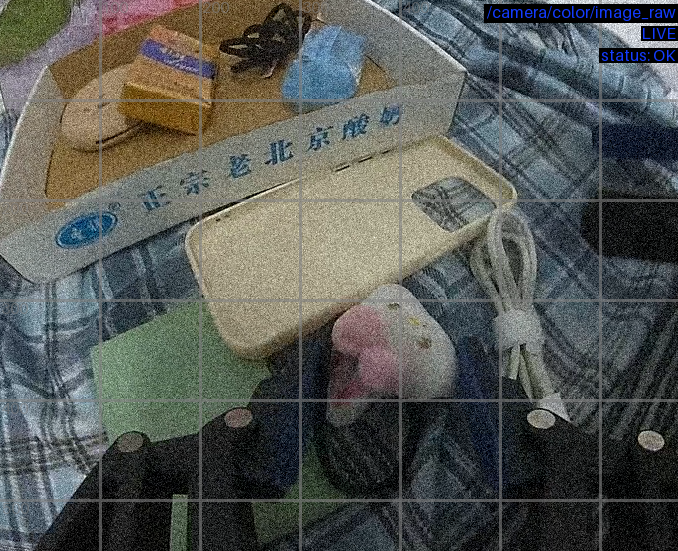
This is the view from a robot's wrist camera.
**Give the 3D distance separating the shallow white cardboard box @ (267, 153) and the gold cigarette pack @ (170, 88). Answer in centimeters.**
8.2

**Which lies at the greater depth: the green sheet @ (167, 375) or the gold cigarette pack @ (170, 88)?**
gold cigarette pack

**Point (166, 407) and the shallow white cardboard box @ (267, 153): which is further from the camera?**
shallow white cardboard box @ (267, 153)

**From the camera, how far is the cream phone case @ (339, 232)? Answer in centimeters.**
16.6

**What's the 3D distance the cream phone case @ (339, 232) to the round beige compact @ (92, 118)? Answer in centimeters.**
17.4

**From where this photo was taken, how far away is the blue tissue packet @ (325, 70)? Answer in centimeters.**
17.6

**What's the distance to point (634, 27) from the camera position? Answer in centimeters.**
62.2

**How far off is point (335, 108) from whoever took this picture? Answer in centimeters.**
14.5

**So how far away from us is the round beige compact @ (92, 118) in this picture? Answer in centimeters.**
18.4

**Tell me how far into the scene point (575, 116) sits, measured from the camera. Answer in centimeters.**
21.6

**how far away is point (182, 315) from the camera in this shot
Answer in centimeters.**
14.3

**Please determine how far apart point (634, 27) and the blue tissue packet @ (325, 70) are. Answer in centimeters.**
106.8

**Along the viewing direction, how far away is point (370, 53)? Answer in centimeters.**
23.0

